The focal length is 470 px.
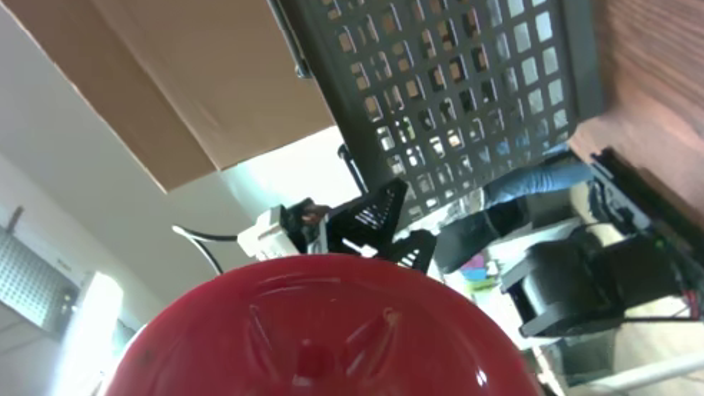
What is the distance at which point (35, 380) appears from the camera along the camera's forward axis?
196.0cm

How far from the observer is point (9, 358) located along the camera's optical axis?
1.893 m

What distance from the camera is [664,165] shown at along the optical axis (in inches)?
17.91

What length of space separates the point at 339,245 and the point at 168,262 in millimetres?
2501

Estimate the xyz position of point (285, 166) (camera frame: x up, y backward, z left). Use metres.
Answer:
(0.189, -2.780, 0.404)

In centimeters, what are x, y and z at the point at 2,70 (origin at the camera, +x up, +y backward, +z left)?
(54.7, -188.2, 150.1)

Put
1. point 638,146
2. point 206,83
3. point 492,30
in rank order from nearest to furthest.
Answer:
point 492,30 → point 638,146 → point 206,83

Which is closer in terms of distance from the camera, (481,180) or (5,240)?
(481,180)

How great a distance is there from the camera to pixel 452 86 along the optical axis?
18.08 inches

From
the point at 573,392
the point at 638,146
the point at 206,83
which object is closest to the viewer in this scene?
the point at 638,146

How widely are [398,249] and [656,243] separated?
11.17 inches

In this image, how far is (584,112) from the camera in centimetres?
51.9

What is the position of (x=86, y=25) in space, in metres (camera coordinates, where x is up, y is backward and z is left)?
(0.317, -0.814, 0.486)

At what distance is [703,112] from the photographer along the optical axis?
371 mm

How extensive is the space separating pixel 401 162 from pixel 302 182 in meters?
2.381

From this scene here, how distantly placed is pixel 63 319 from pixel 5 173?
739 mm

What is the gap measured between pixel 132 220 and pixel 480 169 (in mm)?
2344

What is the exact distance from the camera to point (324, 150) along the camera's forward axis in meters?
2.747

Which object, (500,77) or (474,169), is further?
(474,169)

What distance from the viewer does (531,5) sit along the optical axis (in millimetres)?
438

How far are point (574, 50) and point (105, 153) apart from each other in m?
2.237

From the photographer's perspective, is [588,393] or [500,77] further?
[588,393]

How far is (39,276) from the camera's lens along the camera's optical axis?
6.511 feet
